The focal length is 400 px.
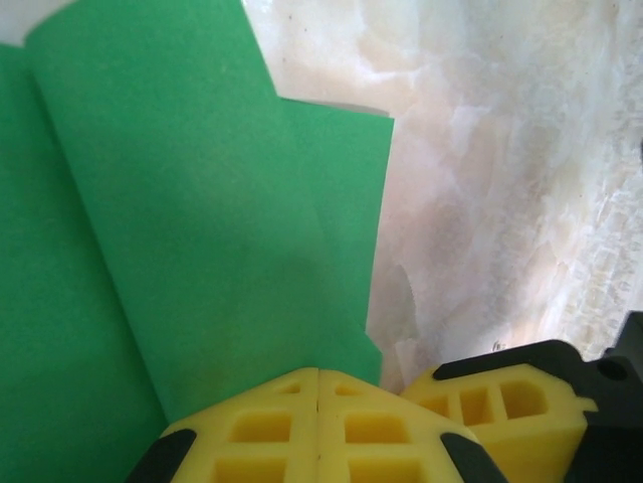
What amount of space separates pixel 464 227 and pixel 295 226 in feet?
0.236

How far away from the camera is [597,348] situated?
1.065 ft

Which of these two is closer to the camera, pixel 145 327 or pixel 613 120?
pixel 145 327

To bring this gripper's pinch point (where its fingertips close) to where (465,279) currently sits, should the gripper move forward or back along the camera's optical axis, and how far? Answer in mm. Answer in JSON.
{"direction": "forward", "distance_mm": 42}

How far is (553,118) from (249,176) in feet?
0.462

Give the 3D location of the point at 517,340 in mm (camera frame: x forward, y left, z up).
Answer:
(187, -96, -45)

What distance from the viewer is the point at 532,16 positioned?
12.5cm

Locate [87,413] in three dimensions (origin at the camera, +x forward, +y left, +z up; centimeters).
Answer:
(6.2, 3.6, -2.7)

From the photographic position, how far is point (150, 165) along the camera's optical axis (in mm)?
58

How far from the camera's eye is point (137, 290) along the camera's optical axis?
0.199 feet

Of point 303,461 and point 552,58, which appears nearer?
point 303,461

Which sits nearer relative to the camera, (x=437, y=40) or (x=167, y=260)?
(x=167, y=260)

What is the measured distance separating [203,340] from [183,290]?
1.1cm

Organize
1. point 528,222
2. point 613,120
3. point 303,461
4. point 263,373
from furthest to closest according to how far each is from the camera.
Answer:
point 613,120, point 528,222, point 263,373, point 303,461

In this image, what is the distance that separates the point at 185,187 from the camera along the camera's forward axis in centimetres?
6.2

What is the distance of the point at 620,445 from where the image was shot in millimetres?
78

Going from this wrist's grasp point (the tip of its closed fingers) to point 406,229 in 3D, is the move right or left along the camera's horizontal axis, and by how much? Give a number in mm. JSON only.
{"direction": "right", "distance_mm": 24}

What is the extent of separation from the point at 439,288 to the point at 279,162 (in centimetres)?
7.6

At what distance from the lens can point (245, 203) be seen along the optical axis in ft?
0.226

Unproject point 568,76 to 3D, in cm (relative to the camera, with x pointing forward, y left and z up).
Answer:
(15.5, -10.0, 6.6)

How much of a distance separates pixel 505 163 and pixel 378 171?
0.069 m

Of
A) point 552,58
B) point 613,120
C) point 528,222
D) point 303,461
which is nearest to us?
point 303,461

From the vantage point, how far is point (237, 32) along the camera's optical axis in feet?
0.199

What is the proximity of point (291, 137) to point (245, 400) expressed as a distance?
0.050 m

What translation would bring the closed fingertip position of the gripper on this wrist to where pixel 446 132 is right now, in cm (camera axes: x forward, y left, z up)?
(1.4, -3.5, 6.5)

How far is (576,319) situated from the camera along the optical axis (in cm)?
25.2

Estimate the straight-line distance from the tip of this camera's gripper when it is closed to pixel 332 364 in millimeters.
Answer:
7
